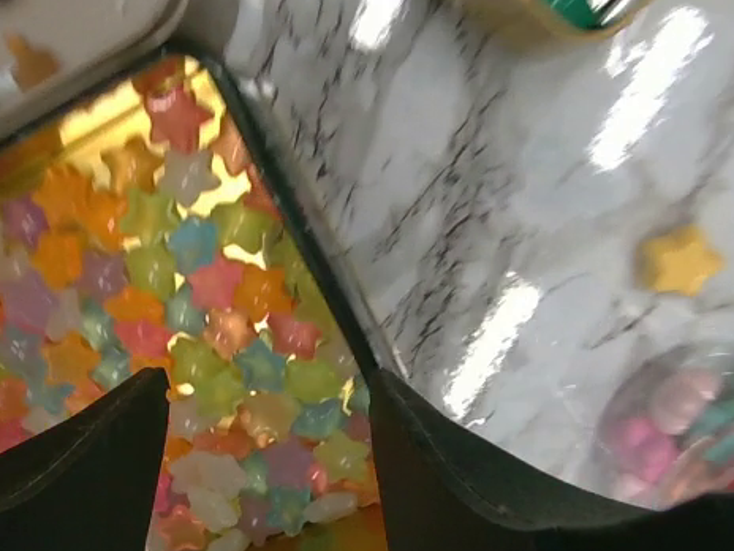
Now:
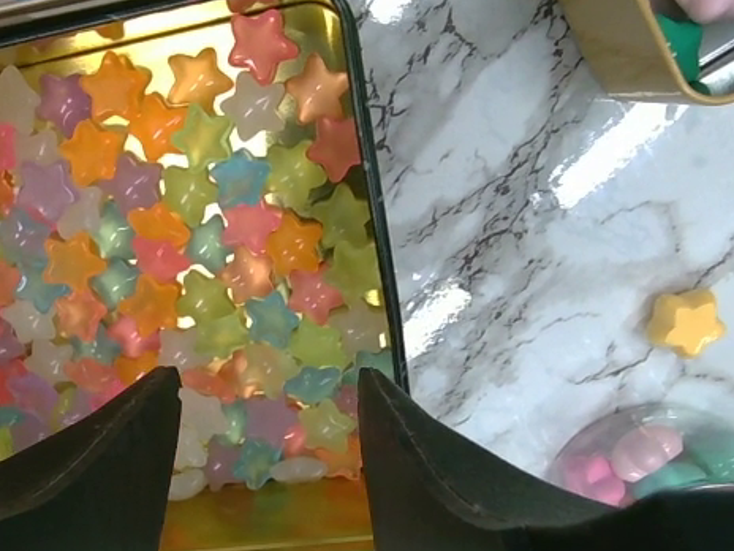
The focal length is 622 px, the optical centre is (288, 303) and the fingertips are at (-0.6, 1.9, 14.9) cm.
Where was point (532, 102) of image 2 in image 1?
[453, 88]
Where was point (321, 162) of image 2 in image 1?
[262, 207]
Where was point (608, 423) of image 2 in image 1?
[640, 380]
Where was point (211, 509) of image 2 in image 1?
out of view
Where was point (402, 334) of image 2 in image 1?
[378, 347]
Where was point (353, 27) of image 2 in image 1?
[232, 80]
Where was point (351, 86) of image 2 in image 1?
[244, 135]
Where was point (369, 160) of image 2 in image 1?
[278, 196]
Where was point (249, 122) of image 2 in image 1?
[187, 190]
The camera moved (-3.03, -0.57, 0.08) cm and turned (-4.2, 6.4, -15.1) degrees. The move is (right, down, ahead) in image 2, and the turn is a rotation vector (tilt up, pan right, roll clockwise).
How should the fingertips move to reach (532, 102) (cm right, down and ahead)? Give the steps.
In image 1: (453, 88)
Lens distortion: small
With the camera's turn undone = (453, 88) rotated by (4.2, -6.4, 15.1) degrees = (440, 85)
Shift in x = 440 - 532 = -92 px
Pixels from centre = 440 - 288 = 152 px
Depth = (focal length * move right - pixels from centre * move ahead) / shift = (622 * (-3.03) - 152 * 0.08) / (-92) = (-1884.66 - 12.16) / (-92) = -1896.82 / (-92) = 20.6 cm
Right of the camera = (x - centre x) * depth / focal length = (532 - 288) * 20.6 / 622 = 8.1 cm
Down from the camera = (y - centre y) * depth / focal length = (102 - 303) * 20.6 / 622 = -6.7 cm
From the fingertips = (right, down, depth) - fingertips = (8.1, -6.7, 20.6) - (-0.6, 1.9, 14.9) = (8.7, -8.6, 5.7) cm
Would the fingertips close on that exact spot? no
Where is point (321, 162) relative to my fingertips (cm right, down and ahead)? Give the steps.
In image 1: (262, 207)
Lens distortion: small
With the camera's turn undone = (262, 207) rotated by (4.2, -6.4, 15.1) degrees = (224, 146)
Shift in x = 224 - 321 = -97 px
Pixels from centre = 224 - 288 = -64 px
Depth = (focal length * move right - pixels from centre * move ahead) / shift = (622 * (-3.03) - (-64) * 0.08) / (-97) = (-1884.66 - (-5.12)) / (-97) = -1879.54 / (-97) = 19.4 cm
Right of the camera = (x - centre x) * depth / focal length = (321 - 288) * 19.4 / 622 = 1.0 cm
Down from the camera = (y - centre y) * depth / focal length = (162 - 303) * 19.4 / 622 = -4.4 cm
From the fingertips = (right, down, depth) - fingertips = (1.0, -4.4, 19.4) - (-0.6, 1.9, 14.9) = (1.6, -6.3, 4.5) cm
Would the fingertips close on that exact spot? no
